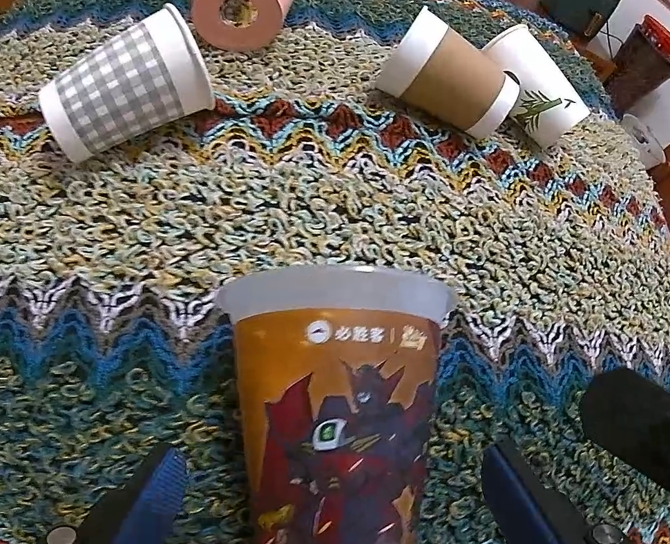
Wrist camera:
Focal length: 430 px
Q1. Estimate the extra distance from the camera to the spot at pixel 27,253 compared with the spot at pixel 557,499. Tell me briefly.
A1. By about 4.1 inches.

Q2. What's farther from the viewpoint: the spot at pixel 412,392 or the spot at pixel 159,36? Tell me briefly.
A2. Farther: the spot at pixel 159,36

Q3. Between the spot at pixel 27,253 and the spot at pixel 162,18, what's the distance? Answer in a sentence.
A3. It comes to 5.5 inches.

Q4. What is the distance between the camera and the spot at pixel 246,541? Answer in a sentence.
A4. I'd say 5.9 inches.

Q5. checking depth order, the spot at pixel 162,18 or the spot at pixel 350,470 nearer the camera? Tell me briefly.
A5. Looks like the spot at pixel 350,470.

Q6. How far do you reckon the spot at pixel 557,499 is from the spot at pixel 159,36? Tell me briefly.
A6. Approximately 9.4 inches.

